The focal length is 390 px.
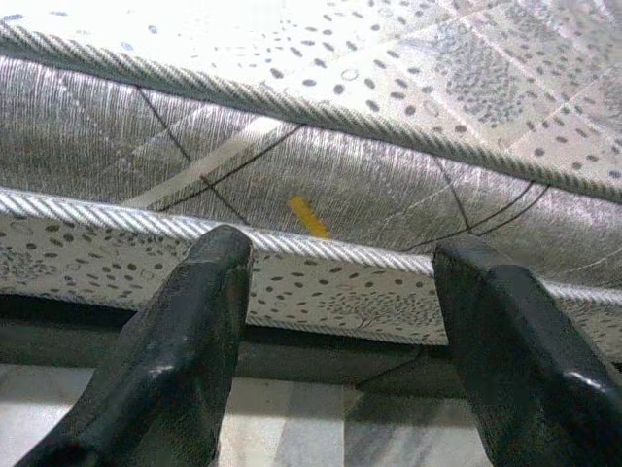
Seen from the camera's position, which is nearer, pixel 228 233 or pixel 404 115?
pixel 228 233

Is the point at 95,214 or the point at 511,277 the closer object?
the point at 511,277

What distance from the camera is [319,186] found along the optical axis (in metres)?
0.186

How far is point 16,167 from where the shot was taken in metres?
0.164

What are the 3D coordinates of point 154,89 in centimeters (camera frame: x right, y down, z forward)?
(-6.3, -5.6, 15.8)

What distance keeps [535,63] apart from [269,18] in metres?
0.182

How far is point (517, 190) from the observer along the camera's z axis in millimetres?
203

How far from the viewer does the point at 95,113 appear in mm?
156

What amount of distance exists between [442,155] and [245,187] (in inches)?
3.79

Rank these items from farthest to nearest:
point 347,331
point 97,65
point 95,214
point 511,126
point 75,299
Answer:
point 347,331 → point 75,299 → point 511,126 → point 95,214 → point 97,65

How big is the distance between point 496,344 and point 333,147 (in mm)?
126

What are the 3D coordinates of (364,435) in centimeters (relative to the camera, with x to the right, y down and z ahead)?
(7.2, 27.8, 53.4)

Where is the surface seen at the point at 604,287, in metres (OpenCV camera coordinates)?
(0.186, 0.037, 0.251)

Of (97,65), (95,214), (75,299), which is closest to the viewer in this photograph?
(97,65)

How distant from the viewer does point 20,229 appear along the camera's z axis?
185 millimetres

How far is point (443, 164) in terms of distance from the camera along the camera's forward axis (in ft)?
0.630

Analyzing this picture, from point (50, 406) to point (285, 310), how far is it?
1.140 ft

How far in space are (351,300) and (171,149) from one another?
144 mm

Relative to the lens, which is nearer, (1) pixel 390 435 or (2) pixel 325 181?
(2) pixel 325 181

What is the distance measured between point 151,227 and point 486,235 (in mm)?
173

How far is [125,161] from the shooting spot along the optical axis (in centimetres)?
16.7

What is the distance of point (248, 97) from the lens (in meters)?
0.166

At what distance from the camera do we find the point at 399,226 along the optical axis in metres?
0.204
